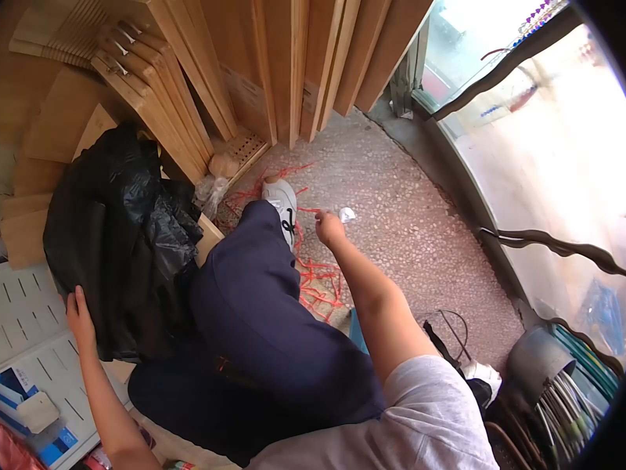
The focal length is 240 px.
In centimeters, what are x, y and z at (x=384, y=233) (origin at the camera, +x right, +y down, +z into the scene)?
(22.2, -0.5, 72.0)

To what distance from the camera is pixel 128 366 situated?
1.611 ft

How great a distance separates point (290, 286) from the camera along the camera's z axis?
14.52 inches

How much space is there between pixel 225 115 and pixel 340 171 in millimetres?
378

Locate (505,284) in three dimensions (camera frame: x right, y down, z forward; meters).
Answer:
(0.741, 0.185, 0.684)

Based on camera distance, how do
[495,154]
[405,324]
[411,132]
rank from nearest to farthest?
[405,324]
[495,154]
[411,132]

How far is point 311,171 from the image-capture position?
70.6cm

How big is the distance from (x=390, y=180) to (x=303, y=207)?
28.0 cm

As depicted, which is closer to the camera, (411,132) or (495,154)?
(495,154)

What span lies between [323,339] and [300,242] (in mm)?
431

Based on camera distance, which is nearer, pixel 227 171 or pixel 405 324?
pixel 405 324

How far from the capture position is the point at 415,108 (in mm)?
617

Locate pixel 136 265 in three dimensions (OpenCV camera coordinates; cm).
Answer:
(-26.2, 4.8, 28.7)

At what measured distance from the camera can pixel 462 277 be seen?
71.5 centimetres

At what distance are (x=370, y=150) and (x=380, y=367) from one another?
0.596 m

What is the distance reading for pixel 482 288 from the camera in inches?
27.95

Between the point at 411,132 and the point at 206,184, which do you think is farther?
the point at 411,132

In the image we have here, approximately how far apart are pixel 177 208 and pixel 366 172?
1.768ft

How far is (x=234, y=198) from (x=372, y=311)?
22.64 inches

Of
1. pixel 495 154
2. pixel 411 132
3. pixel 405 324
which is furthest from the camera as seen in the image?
pixel 411 132

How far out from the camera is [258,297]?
0.961ft

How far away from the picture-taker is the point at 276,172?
2.346 feet

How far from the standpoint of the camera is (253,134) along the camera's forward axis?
0.536 meters
